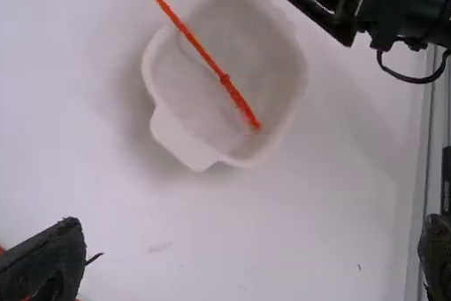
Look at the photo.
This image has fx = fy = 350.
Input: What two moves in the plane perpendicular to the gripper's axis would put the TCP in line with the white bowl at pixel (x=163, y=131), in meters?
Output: Left 0.066 metres, down 0.055 metres.
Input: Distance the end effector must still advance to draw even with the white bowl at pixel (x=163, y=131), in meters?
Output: 0.154 metres.
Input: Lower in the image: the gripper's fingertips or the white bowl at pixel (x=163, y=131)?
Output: The gripper's fingertips.
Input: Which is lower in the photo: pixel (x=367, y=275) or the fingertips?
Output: Pixel (x=367, y=275).
